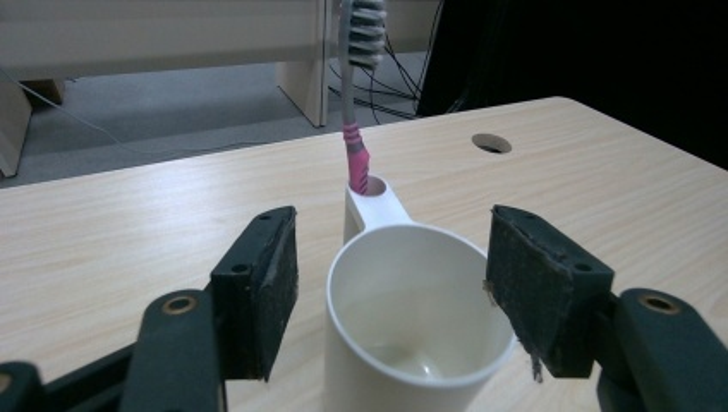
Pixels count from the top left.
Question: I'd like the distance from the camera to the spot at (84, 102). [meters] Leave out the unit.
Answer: 1.89

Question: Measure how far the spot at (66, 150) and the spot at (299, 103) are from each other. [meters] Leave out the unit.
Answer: 1.02

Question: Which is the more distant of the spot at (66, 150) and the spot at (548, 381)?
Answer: spot at (66, 150)

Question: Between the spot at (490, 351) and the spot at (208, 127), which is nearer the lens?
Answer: spot at (490, 351)

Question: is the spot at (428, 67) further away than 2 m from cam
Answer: no

